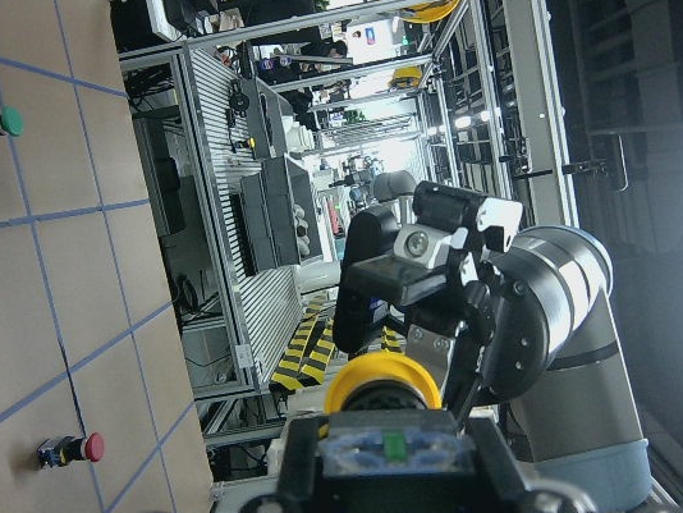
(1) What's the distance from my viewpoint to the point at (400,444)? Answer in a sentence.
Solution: The depth of the point at (400,444) is 0.14 meters.
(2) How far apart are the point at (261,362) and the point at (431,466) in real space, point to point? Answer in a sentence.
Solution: The point at (431,466) lies at a distance from the point at (261,362) of about 2.12 meters.
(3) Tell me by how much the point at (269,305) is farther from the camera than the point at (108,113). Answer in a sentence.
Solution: The distance from the camera to the point at (269,305) minus the distance to the point at (108,113) comes out to 1.27 meters.
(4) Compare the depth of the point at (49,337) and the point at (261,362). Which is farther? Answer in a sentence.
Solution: Given the point at (49,337) and the point at (261,362), the farther one from the lens is the point at (261,362).
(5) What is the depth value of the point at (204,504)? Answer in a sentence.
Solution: The depth of the point at (204,504) is 1.39 meters.
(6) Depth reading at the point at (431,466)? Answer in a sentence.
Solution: The point at (431,466) is at a depth of 0.13 meters.
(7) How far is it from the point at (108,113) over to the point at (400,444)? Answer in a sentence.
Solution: The actual distance between the point at (108,113) and the point at (400,444) is close to 1.24 meters.
